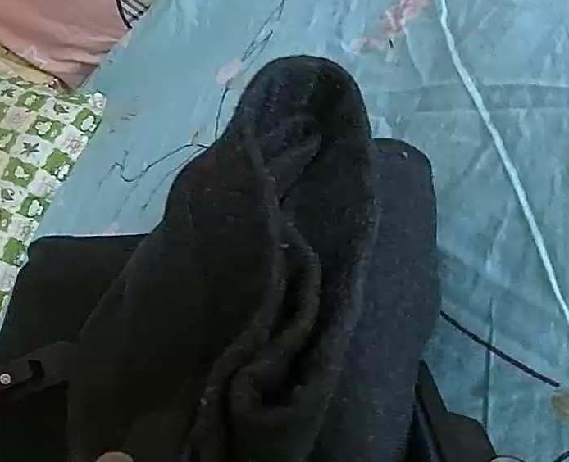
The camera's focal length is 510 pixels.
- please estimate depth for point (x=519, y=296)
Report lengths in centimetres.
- 12.6 centimetres
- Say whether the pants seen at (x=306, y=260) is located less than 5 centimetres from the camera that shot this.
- no
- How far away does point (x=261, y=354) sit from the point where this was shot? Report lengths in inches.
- 4.2 inches
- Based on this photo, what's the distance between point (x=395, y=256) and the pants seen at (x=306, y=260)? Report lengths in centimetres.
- 2.3 centimetres
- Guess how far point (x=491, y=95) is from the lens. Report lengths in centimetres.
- 18.0 centimetres
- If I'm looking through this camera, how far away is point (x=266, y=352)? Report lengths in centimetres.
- 10.6 centimetres
